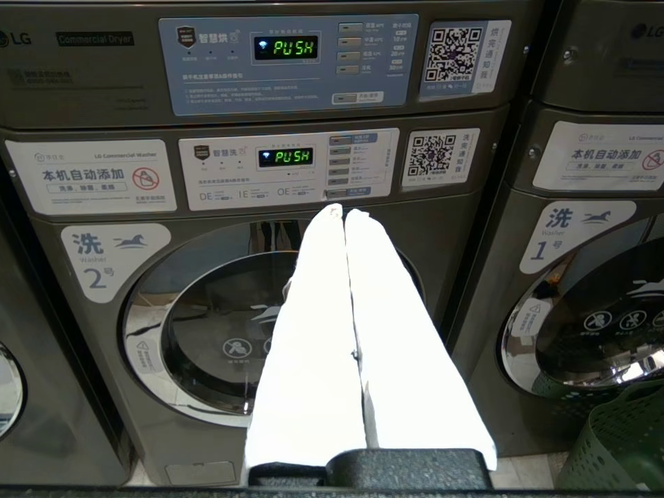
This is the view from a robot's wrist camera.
Say the depth of the surface at [554, 411]. Write numbers in words.
Answer:
one hundred twelve centimetres
How far is the surface at [23, 145] from where the picture was taken? Write numbers in words.
Answer:
fifty-one centimetres
What depth does the camera see the surface at [442, 232] at? Write numbers in words.
Answer:
seventy-four centimetres
For the log: distance between the surface at [619, 456] and the surface at [106, 36]? Write numbers in words.
Answer:
one hundred fifty-six centimetres
